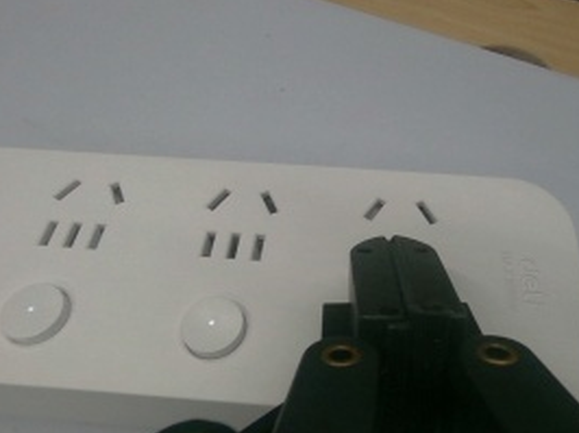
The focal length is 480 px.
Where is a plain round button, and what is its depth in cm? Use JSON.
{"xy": [214, 325], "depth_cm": 10.6}
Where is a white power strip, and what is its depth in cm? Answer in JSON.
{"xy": [105, 286], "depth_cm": 11.2}
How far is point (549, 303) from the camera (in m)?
0.111
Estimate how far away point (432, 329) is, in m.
0.074
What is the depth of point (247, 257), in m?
0.117
